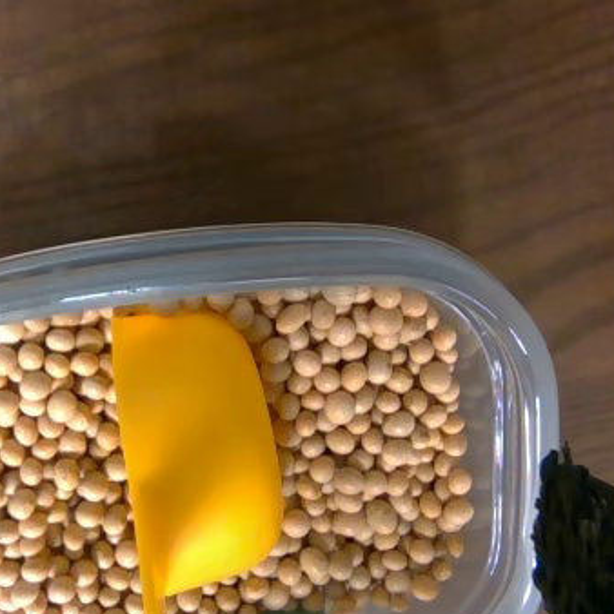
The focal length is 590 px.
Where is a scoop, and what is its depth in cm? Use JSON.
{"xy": [193, 407], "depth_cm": 13.0}
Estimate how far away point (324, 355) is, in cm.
14.0
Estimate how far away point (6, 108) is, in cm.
17.0
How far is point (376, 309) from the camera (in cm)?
13.6
